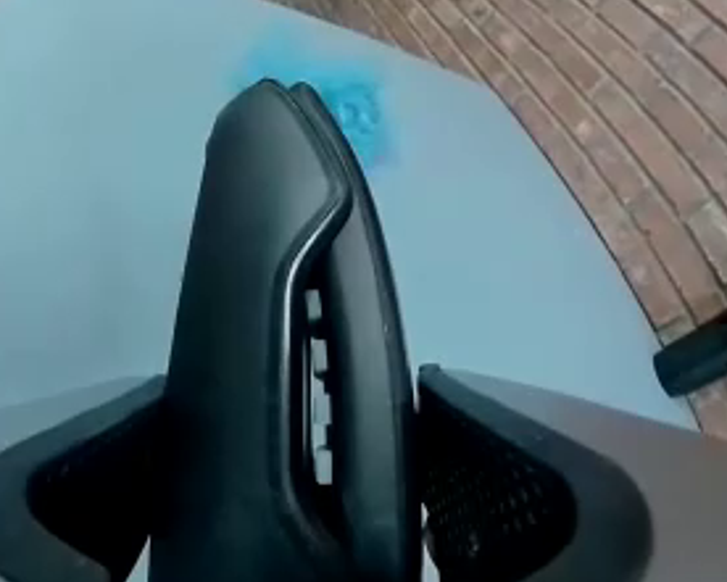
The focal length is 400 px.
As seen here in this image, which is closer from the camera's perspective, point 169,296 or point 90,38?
point 169,296

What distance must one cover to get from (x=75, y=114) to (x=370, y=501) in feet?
0.850

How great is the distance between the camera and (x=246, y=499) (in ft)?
0.304

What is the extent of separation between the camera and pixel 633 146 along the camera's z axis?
542mm

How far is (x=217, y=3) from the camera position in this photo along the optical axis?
1.112 feet

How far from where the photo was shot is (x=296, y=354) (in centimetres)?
10.2

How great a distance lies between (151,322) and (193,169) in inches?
4.25

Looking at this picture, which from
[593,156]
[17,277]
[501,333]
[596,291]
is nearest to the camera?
[17,277]

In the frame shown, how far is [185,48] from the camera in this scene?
0.278 metres

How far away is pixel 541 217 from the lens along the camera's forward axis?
508 millimetres

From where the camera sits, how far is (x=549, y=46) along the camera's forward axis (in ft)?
2.020

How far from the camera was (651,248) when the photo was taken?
545 mm

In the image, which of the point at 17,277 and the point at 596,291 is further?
the point at 596,291

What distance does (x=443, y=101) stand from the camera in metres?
0.528

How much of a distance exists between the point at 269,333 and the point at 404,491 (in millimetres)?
52

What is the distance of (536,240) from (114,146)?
17.44 inches

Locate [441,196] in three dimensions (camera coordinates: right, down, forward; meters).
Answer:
(0.079, -0.091, 0.390)

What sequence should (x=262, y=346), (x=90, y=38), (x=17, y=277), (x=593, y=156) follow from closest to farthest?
(x=262, y=346)
(x=17, y=277)
(x=90, y=38)
(x=593, y=156)

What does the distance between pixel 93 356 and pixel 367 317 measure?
0.133 m

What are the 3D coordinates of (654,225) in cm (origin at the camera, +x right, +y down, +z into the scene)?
(43.2, -7.3, 53.8)

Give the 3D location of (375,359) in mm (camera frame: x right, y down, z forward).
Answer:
(3, 17, 105)

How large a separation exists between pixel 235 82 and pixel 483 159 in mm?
337
